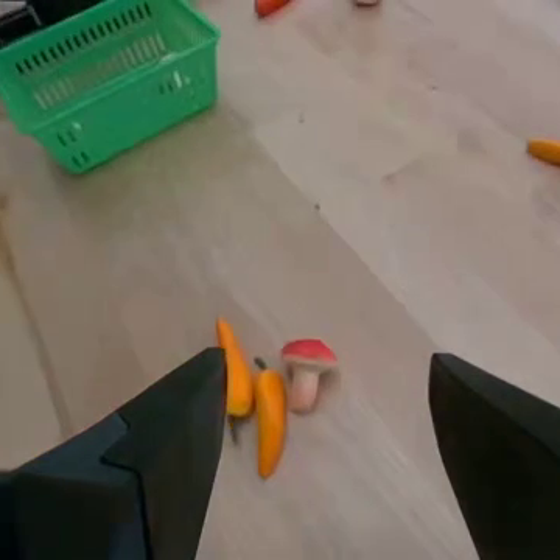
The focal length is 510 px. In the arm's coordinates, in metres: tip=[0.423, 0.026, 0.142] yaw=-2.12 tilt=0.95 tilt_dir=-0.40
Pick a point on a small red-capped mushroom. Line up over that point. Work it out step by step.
Small red-capped mushroom: at (307, 371)
Spot straight below the gripper: (375, 495)
Error right in the picture ~ -0.027 m
Error up in the picture ~ 0.056 m
Picture right, in the arm's axes = (cos(yaw), sin(yaw)) = (cos(-2.12), sin(-2.12)) = (-0.522, -0.853)
Picture up, in the arm's axes = (-sin(yaw), cos(yaw)) = (0.853, -0.522)
Move = error right * picture right + error up * picture up = -0.027 * (-0.522, -0.853) + 0.056 * (0.853, -0.522) = (0.062, -0.006) m
Goal = tip + move = (0.423, 0.026) + (0.062, -0.006) = (0.485, 0.020) m
Distance to move = sqrt(0.062**2 + (-0.006)**2) = 0.062 m
Already lined up (within 0.02 m)? 0.062 >= 0.02, so no
